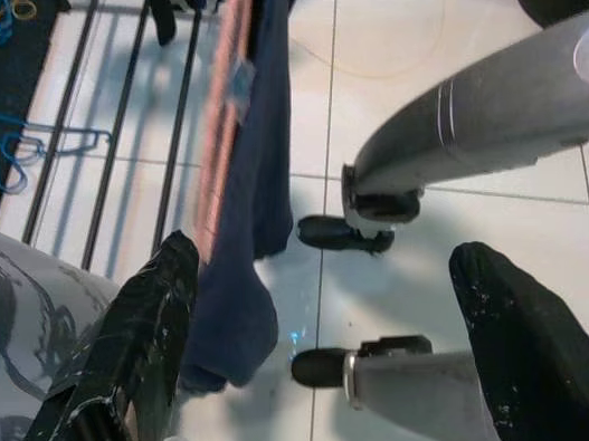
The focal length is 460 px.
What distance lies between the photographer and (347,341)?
2.688ft

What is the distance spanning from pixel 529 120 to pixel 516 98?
16mm

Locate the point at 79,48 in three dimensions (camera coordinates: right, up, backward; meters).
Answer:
(-0.470, 0.376, -0.952)

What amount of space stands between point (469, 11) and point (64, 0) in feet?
3.214

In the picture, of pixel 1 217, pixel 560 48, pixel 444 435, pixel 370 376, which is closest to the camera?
pixel 560 48

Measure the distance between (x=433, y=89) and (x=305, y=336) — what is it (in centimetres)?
55.2

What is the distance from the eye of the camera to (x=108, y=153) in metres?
0.887

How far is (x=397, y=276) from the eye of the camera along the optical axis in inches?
34.25

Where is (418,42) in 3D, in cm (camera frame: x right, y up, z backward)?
(30.0, 43.2, -109.8)

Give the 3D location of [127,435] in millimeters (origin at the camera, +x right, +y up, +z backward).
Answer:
(-24, -31, -64)

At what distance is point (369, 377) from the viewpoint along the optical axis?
491 millimetres

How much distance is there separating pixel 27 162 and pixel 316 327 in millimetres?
641

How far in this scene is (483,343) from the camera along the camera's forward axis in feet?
0.294

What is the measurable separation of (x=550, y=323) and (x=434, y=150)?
321 mm

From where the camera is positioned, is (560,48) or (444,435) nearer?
(560,48)

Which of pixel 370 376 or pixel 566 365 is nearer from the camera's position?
pixel 566 365

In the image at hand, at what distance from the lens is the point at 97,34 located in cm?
98.2

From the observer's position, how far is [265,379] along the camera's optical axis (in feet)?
2.567

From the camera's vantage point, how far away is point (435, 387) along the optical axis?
0.370m

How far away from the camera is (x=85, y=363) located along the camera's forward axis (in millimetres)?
66

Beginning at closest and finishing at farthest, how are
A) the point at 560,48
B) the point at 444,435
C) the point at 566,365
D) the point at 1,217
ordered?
the point at 566,365, the point at 560,48, the point at 444,435, the point at 1,217
